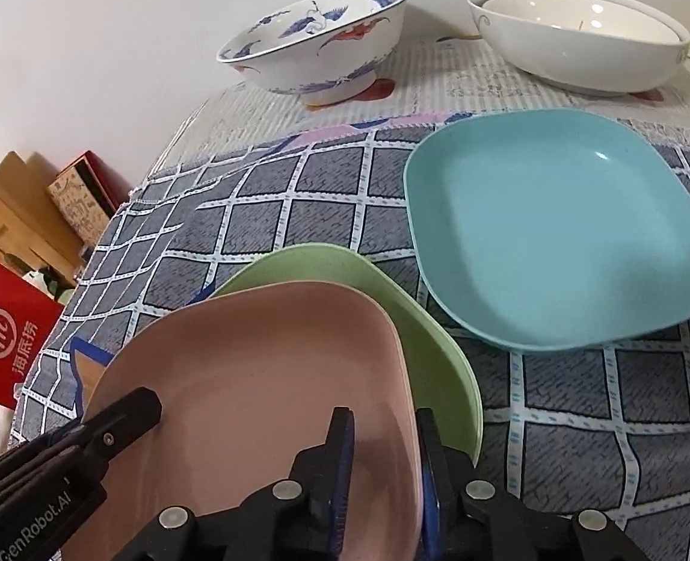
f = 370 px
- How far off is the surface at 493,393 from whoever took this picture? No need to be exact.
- approximately 12 centimetres
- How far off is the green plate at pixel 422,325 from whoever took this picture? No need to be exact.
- approximately 13 centimetres
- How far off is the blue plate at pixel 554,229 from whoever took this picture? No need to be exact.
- approximately 16 centimetres
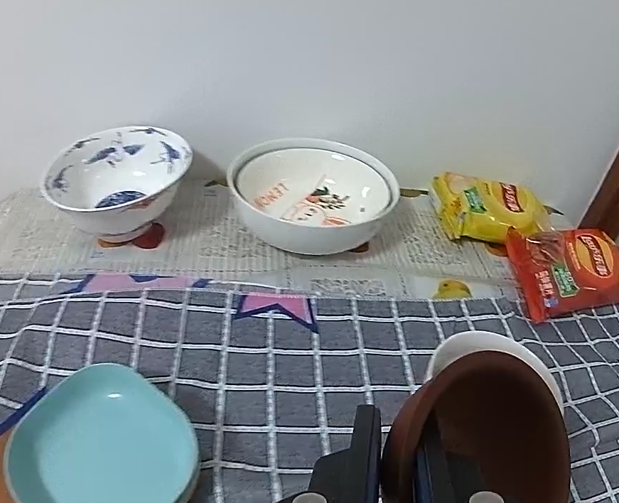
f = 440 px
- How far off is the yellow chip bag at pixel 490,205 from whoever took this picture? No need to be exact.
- approximately 54 centimetres
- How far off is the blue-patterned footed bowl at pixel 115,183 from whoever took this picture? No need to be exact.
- approximately 53 centimetres
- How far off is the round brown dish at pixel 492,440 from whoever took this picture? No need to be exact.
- approximately 12 centimetres
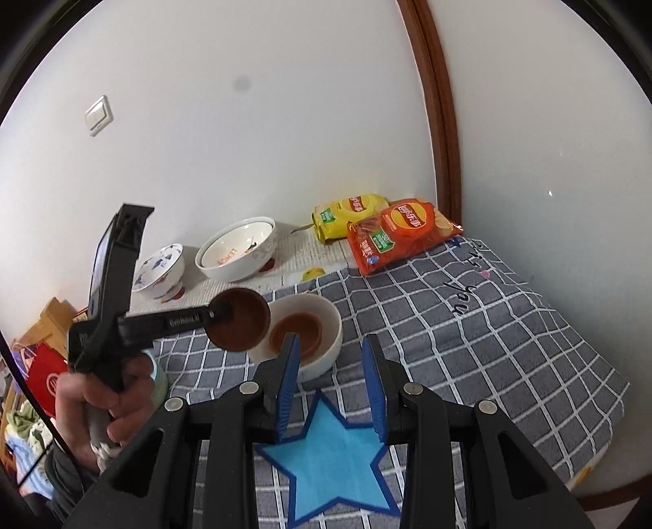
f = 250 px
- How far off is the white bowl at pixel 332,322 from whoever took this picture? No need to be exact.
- approximately 31 centimetres
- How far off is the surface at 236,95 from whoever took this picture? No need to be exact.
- approximately 42 centimetres
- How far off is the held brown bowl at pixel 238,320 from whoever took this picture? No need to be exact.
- approximately 25 centimetres
